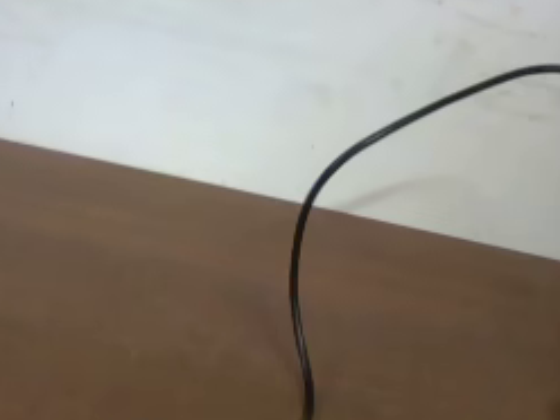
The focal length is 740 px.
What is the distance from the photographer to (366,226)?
0.621 metres

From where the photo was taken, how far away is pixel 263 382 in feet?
1.318

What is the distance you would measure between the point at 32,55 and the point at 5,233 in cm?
19.4

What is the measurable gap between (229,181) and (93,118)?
0.130 metres

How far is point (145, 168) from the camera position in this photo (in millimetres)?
662

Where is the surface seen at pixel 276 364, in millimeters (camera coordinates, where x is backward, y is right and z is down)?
(-420, -2, 90)

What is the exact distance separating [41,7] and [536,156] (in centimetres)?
42.3

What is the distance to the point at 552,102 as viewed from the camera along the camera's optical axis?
1.892 ft

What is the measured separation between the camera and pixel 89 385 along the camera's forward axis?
14.91 inches

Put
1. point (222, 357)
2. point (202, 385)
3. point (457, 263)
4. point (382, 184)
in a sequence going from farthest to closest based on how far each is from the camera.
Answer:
point (382, 184), point (457, 263), point (222, 357), point (202, 385)

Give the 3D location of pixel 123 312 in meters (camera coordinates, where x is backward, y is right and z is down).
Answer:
(-0.448, -0.096, 0.063)

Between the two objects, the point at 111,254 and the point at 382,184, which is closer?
the point at 111,254

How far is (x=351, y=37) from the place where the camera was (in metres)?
0.588

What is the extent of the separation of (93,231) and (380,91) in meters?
0.250

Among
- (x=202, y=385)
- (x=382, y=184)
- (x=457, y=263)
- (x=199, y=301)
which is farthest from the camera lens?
(x=382, y=184)

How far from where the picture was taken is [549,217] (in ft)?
2.001

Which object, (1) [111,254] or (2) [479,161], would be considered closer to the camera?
(1) [111,254]

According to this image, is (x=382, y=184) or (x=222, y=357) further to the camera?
(x=382, y=184)

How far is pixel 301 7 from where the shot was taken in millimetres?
588

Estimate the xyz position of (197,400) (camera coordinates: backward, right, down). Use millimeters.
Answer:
(-379, -43, 100)

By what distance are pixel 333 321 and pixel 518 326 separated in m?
0.136

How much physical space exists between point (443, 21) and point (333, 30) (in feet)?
0.280

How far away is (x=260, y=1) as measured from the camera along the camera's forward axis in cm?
59.2
